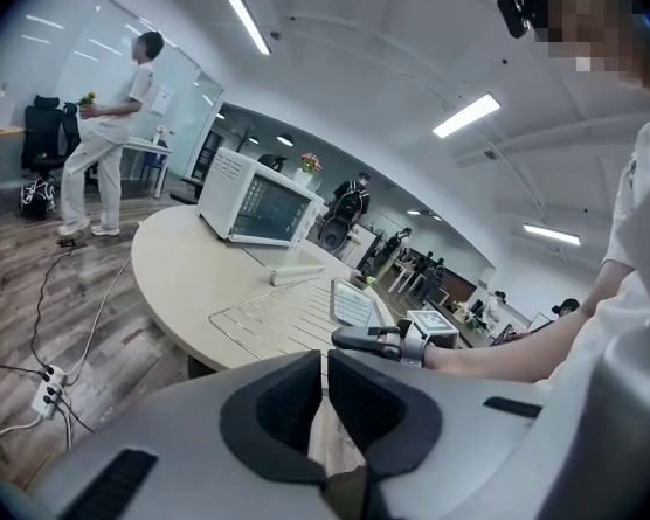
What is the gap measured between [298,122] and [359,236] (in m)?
2.711

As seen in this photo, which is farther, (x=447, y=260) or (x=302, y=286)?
(x=447, y=260)

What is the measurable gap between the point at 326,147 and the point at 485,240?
4.575 metres

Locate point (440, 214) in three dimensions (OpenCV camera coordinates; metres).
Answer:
(2.566, -1.036, 3.496)

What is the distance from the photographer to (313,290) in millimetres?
571

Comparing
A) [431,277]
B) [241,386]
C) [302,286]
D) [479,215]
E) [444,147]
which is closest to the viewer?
[241,386]

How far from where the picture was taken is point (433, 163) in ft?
10.167

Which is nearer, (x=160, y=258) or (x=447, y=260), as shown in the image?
(x=160, y=258)

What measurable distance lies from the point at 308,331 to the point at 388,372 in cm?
32.5

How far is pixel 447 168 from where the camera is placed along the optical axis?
3092mm

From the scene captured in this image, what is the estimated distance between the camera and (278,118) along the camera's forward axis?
313.4cm

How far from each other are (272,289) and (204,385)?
1.333ft

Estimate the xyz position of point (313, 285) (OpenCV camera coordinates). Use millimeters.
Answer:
(-38, 89, 601)

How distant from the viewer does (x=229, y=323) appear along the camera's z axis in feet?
0.928

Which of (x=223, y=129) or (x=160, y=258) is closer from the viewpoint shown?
(x=160, y=258)

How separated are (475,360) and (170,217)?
82.9cm

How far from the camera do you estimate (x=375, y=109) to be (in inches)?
110.73

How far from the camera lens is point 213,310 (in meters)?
0.287

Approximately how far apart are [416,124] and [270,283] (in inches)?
161.81

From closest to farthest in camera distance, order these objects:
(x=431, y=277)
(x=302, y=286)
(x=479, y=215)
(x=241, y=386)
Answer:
(x=241, y=386) → (x=302, y=286) → (x=479, y=215) → (x=431, y=277)

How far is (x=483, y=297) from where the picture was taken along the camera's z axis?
3806mm

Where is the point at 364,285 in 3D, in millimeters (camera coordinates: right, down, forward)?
(176, 115, 777)

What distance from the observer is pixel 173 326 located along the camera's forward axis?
0.211 meters
